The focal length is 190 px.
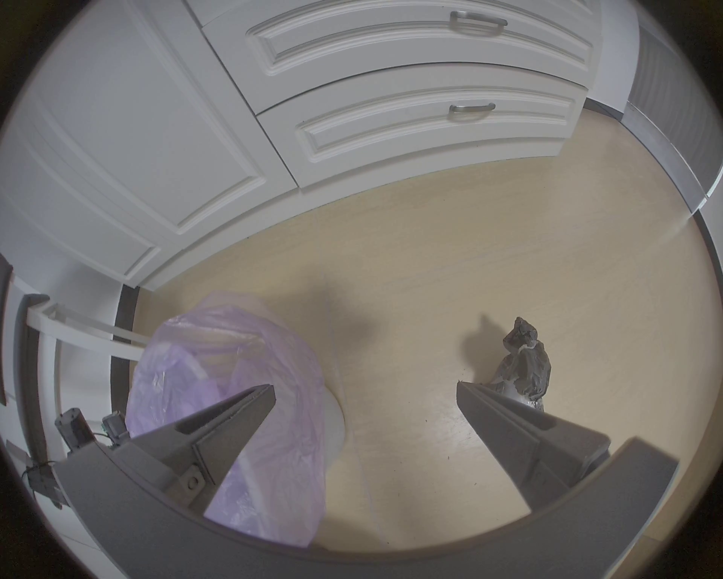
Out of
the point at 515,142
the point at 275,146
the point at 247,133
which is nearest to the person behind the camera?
the point at 247,133

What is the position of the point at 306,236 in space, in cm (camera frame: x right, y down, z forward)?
(-13.0, -12.8, 45.1)

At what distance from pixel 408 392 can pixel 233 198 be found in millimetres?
527

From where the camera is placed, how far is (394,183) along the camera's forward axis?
1.479 ft

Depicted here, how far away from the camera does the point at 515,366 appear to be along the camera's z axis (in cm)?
18.8

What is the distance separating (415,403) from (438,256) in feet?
0.87

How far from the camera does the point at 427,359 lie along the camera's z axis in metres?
0.30

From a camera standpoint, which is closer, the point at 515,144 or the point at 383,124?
the point at 383,124

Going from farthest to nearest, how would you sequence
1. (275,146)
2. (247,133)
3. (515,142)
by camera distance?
(515,142) → (275,146) → (247,133)

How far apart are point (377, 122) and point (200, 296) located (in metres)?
0.63

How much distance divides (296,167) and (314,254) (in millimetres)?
190

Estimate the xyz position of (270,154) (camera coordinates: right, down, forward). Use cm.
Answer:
(-17.3, -25.9, 30.8)

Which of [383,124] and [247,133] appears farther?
[383,124]

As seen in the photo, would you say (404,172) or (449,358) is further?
(404,172)

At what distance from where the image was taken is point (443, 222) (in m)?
0.38

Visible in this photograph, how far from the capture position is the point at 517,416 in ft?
0.16

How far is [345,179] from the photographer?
16.36 inches

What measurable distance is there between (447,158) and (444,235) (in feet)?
0.71

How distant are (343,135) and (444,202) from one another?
0.843 ft

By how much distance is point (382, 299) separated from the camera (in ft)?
1.16

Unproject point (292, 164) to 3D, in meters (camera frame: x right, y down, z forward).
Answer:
(-0.139, -0.251, 0.340)

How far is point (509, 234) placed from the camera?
0.34m

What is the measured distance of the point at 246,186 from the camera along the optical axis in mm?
355
